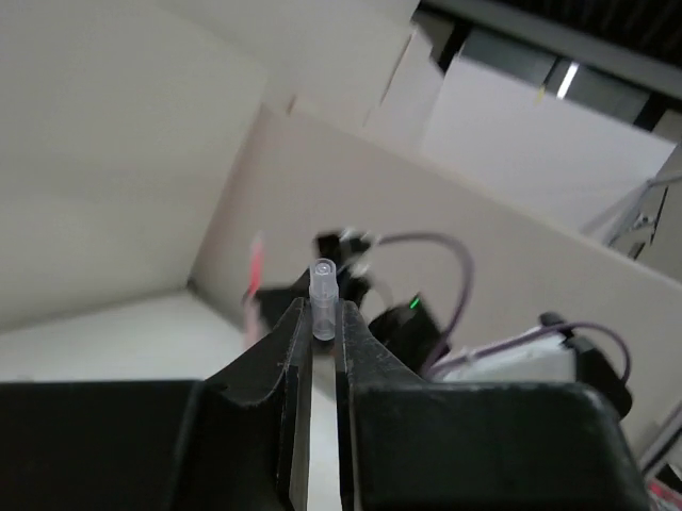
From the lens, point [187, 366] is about 78.3 cm away.
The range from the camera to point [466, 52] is 381.0 cm.
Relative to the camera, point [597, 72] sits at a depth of 351.3 cm.
